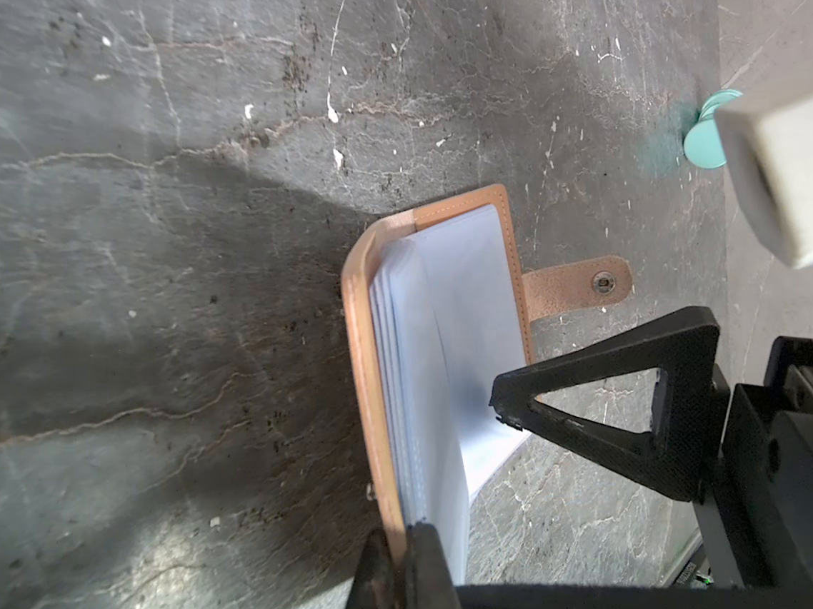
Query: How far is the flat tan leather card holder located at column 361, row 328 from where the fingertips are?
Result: 4.6 cm
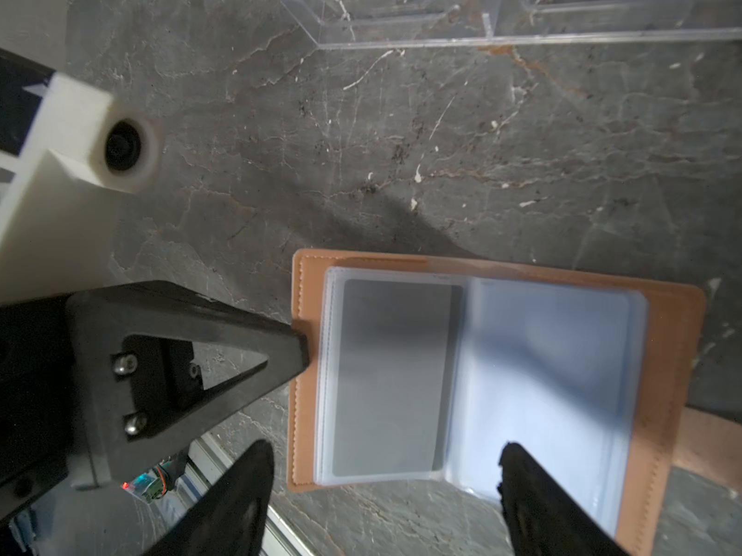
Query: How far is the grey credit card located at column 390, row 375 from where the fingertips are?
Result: 3.6 cm
